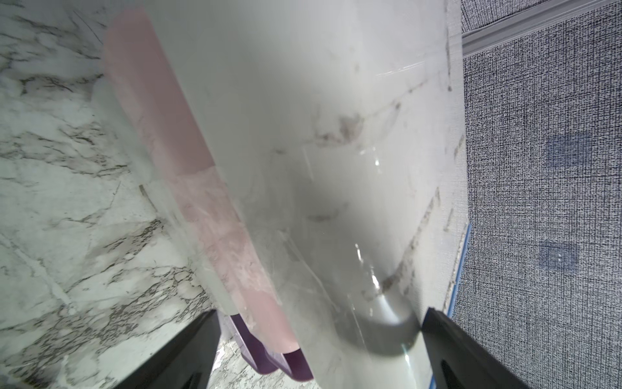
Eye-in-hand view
sensor-to-spot at pixel (162, 253) distance ... 0.211m
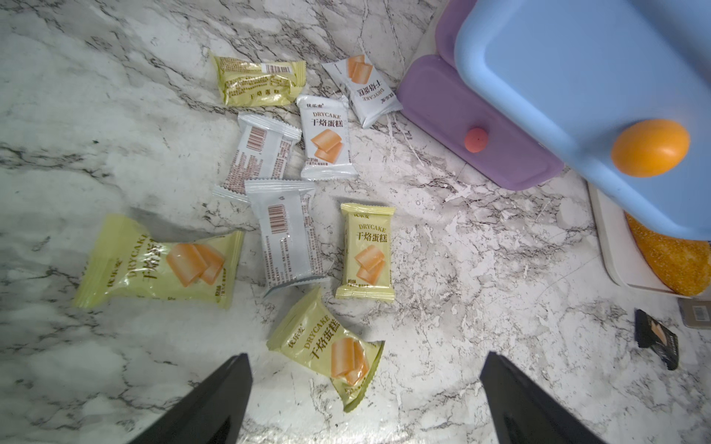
sensor-to-spot at pixel (87, 87) distance ... 0.193m
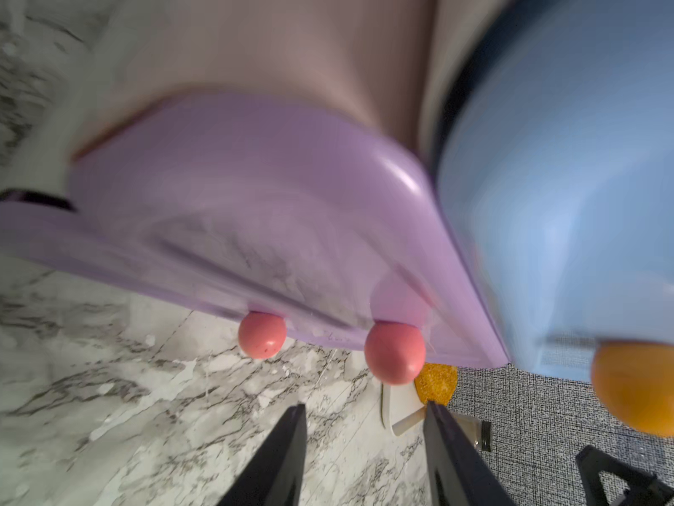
sensor-to-spot at pixel (544, 344) distance ... 0.080m
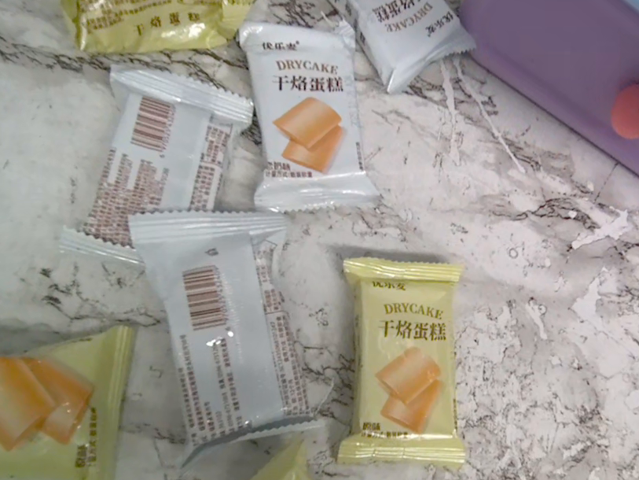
sensor-to-spot at pixel (372, 13) distance ... 0.267m
